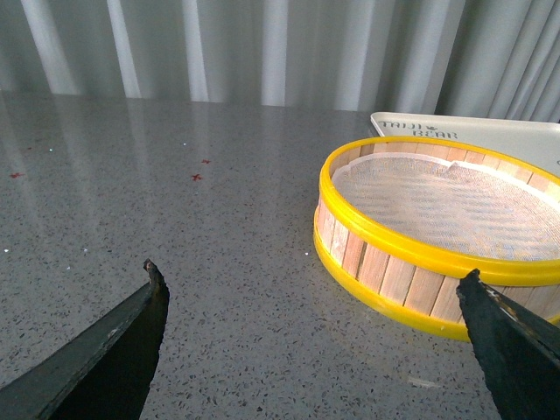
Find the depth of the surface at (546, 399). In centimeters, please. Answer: about 7.2 centimeters
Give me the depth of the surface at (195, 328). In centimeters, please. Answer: about 23.7 centimeters
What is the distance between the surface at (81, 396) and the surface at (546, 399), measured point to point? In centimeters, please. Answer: about 9.2 centimeters
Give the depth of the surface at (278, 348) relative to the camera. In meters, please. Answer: about 0.226 meters
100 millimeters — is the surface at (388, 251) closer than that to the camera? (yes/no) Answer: no
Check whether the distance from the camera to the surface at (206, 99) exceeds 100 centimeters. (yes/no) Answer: no
